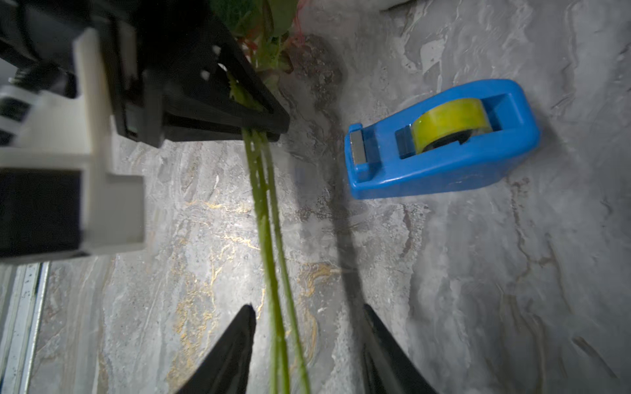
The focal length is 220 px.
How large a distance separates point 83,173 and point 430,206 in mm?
205

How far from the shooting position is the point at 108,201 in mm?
85

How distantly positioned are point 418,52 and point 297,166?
0.155m

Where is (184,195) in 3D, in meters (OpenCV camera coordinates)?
(-0.134, 0.002, 0.243)

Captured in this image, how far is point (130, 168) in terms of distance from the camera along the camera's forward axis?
0.906 feet

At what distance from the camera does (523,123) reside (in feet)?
0.426

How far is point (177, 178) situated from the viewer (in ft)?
0.824

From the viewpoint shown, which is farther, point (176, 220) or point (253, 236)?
point (176, 220)

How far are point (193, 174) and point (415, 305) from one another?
24.3 cm

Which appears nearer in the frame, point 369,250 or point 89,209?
point 89,209

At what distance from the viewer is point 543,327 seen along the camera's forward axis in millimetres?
141

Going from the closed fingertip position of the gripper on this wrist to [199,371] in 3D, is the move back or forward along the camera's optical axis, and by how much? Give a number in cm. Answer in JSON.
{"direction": "back", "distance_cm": 3.7}

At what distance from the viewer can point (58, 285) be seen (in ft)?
0.856

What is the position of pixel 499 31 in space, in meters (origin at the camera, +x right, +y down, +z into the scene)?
(0.174, -0.135, 0.196)

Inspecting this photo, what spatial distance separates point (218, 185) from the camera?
23.4 centimetres

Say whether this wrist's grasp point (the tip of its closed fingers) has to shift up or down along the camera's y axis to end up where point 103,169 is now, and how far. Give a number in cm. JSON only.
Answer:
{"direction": "up", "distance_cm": 5.9}

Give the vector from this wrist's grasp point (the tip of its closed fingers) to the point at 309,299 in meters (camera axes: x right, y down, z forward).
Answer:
(0.002, 0.031, 0.086)

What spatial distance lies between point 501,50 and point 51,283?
531 millimetres

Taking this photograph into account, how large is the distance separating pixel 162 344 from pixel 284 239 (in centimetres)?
14.7

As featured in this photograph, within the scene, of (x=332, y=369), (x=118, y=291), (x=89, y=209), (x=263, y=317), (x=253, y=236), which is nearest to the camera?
(x=89, y=209)

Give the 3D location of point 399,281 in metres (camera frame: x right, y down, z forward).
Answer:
(0.071, 0.063, 0.168)

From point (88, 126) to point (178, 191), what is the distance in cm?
17.3

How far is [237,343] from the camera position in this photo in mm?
71

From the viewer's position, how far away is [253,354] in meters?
0.069

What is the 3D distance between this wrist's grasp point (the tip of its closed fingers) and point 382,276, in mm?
97

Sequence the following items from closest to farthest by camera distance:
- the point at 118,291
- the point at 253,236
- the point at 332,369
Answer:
the point at 332,369 < the point at 253,236 < the point at 118,291

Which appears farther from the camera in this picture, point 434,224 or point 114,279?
point 114,279
